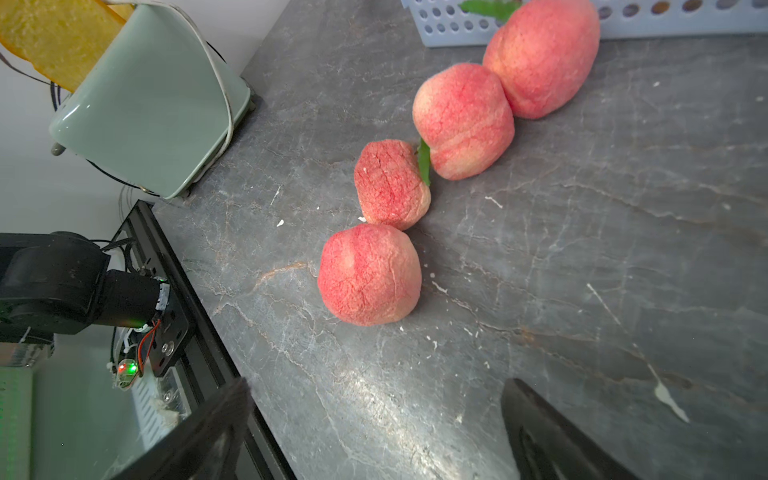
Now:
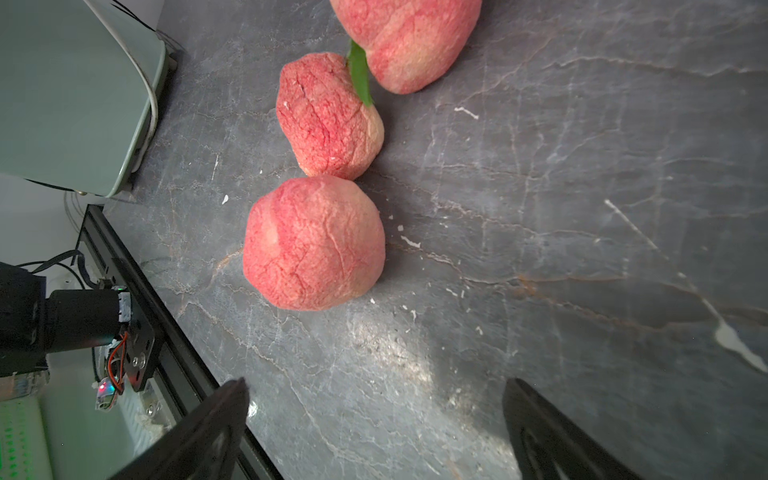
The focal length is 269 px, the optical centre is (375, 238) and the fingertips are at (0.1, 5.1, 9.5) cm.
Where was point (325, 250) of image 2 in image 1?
[386, 279]
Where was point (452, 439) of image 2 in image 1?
[456, 450]
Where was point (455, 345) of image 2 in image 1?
[466, 373]
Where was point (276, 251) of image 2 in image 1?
[351, 272]
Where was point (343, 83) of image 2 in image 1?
[409, 164]
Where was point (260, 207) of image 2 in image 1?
[340, 239]
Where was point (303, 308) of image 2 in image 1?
[355, 320]
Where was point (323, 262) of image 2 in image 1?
[383, 287]
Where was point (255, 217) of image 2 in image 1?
[336, 245]
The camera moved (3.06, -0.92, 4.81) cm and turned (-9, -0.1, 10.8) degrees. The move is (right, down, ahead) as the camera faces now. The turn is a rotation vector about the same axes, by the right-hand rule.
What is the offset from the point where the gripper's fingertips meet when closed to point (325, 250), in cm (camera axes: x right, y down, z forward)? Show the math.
Same point in image 1: (386, 279)
Lens distortion: small
Corrected for the turn = (386, 279) rotated by (9, 0.1, -10.8) degrees = (390, 234)
Disparity in x = 390 - 325 = 65 px
Pixels from centre = 390 - 375 = 15 px
Depth = (focal length * move right - pixels from centre * move ahead) / disparity = (269 * 3.06 - 15 * 4.81) / 65 = (823.14 - 72.15) / 65 = 750.99 / 65 = 11.6 cm
Right of the camera = (x - centre x) * depth / focal length = (325 - 375) * 11.6 / 269 = -2.2 cm
Down from the camera = (y - centre y) * depth / focal length = (250 - 238) * 11.6 / 269 = 0.5 cm
From the fingertips = (right, down, depth) - fingertips = (-2.2, 0.5, 11.6) - (0.1, 5.1, 9.5) = (-2.3, -4.6, 2.1) cm
If I closed now, would that point be between the fingertips? no
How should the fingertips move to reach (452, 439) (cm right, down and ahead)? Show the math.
Same point in image 1: (456, 450)
Lens distortion: small
Corrected for the turn = (456, 450) rotated by (9, 0.1, -10.8) degrees = (480, 373)
Disparity in y = 373 - 439 = -66 px
Pixels from centre = 373 - 238 = 135 px
Depth = (focal length * move down - pixels from centre * move ahead) / disparity = (269 * (-0.92) - 135 * 4.81) / (-66) = (-247.48 - 649.35) / (-66) = -896.83 / (-66) = 13.6 cm
Right of the camera: about 3.9 cm
Down from the camera: about 9.5 cm
From the fingertips = (right, down, depth) - fingertips = (3.9, 9.5, 13.6) - (0.1, 5.1, 9.5) = (3.8, 4.4, 4.1) cm
If I closed now, would that point be between the fingertips? no
